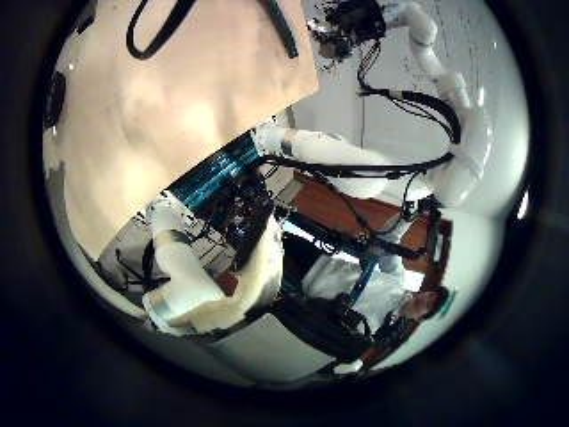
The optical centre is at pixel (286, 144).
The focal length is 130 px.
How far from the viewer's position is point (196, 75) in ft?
0.88

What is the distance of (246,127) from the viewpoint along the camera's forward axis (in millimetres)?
411

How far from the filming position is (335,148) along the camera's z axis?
0.31 m

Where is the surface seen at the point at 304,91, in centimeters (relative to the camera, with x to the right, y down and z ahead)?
(8.6, -24.6, 60.0)

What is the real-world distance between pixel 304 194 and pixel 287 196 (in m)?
0.24

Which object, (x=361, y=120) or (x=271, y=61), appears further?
(x=361, y=120)

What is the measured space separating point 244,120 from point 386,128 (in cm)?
107.1

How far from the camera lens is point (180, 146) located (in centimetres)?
27.5

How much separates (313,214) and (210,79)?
5.289 feet

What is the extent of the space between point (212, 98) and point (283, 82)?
11.00 inches

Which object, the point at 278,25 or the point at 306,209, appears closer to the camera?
the point at 278,25

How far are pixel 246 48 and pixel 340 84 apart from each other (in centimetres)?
89.1

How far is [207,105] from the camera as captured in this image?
308mm

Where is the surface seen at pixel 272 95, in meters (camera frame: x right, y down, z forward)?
(-0.049, -0.176, 0.465)

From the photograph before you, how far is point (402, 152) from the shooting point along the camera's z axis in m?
0.90

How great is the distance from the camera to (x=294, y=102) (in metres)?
0.56

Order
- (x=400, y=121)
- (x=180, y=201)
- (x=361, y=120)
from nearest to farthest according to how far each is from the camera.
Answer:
1. (x=180, y=201)
2. (x=400, y=121)
3. (x=361, y=120)

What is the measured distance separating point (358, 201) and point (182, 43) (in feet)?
6.01

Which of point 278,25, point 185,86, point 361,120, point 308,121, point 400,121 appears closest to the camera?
point 185,86

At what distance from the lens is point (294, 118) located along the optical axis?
1.55 metres

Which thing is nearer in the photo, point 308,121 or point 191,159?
point 191,159

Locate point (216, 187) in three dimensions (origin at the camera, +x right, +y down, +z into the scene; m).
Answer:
(-0.244, 0.150, 0.421)

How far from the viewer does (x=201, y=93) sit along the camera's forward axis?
290mm
